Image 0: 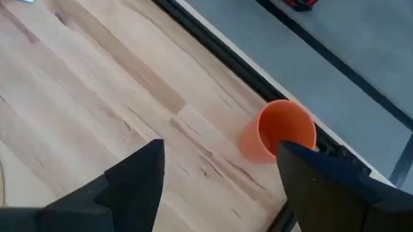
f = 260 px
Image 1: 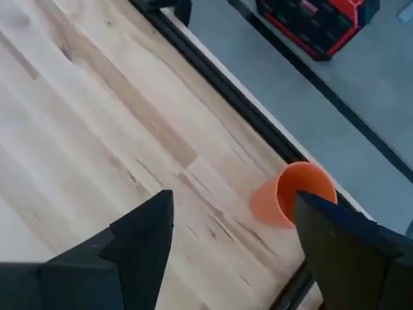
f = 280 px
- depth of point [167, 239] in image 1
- Approx. 93 mm
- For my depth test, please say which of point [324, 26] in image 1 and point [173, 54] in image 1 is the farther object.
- Point [324, 26] in image 1
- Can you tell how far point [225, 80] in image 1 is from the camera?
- Approx. 441 mm
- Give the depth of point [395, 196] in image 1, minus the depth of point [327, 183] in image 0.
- 1383 mm
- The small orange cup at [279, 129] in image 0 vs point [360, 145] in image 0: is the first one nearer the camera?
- Yep
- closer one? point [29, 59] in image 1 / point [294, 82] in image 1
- Point [29, 59] in image 1
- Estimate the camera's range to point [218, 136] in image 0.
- Approx. 409 mm
